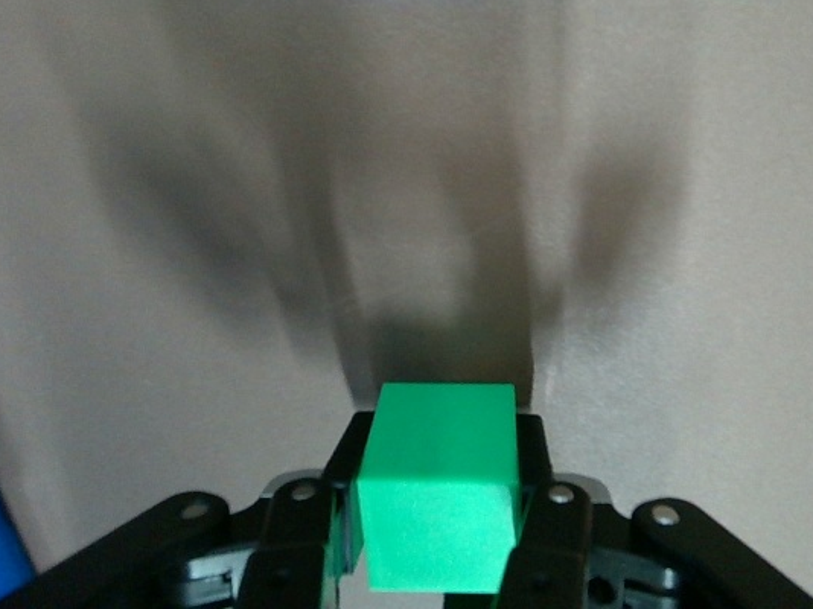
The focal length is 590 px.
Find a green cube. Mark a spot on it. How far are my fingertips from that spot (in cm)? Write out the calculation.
Where the fingertips would meet: pixel (447, 473), depth ~ 16.4 cm
Green cube: pixel (442, 506), depth ~ 12.2 cm
Forward = object depth - fingertip depth = 12.2 - 16.4 = -4.2 cm
Right of the fingertips ~ 0.2 cm
Down from the fingertips ~ -0.9 cm
Total distance = sqrt(forward**2 + right**2 + down**2) = sqrt((-4.2)**2 + 0.2**2 + (-0.9)**2) = 4.3 cm
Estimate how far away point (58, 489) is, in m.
0.18
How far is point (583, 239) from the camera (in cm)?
13.7
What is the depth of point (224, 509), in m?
0.11
